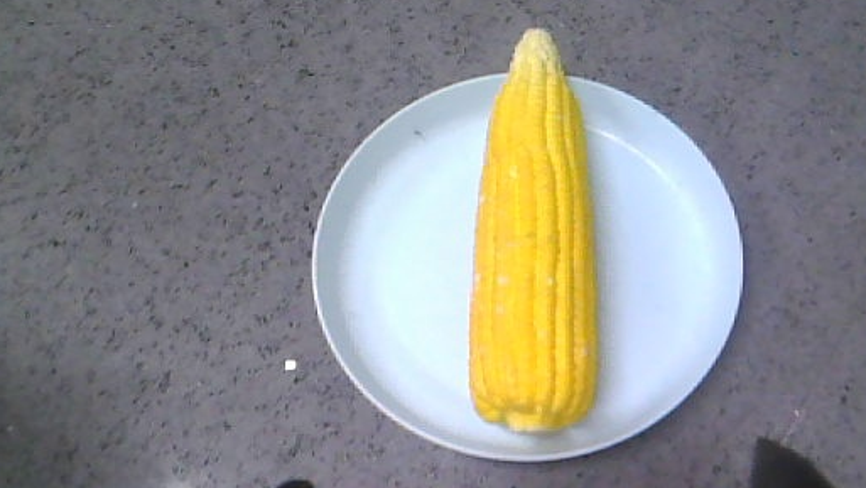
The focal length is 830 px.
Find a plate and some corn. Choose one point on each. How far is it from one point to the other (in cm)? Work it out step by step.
Plate: pixel (392, 250), depth: about 37.5 cm
Corn: pixel (535, 286), depth: about 32.1 cm
Gap in the image plane: about 6.7 cm
Depth gap = 37.5 - 32.1 = 5.4 cm
Distance = sqrt(gap in the image plane^2 + depth gap^2) = sqrt(6.7^2 + 5.4^2) = 8.6 cm
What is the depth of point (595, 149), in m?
0.391
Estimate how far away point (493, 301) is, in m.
0.322
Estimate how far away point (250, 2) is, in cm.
43.0
